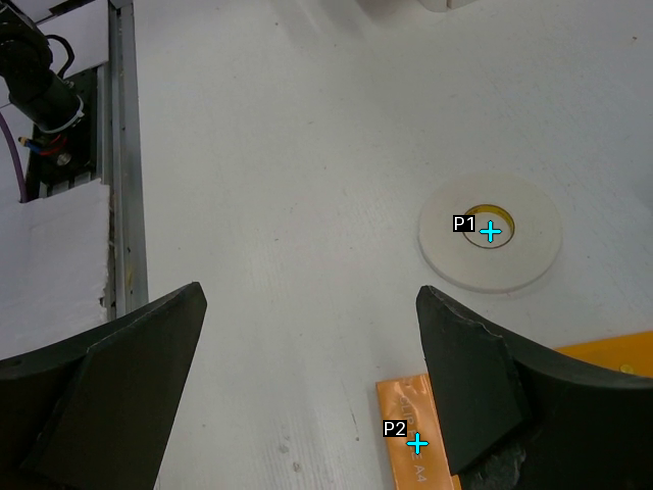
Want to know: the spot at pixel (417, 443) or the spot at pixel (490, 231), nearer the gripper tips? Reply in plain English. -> That would be the spot at pixel (417, 443).
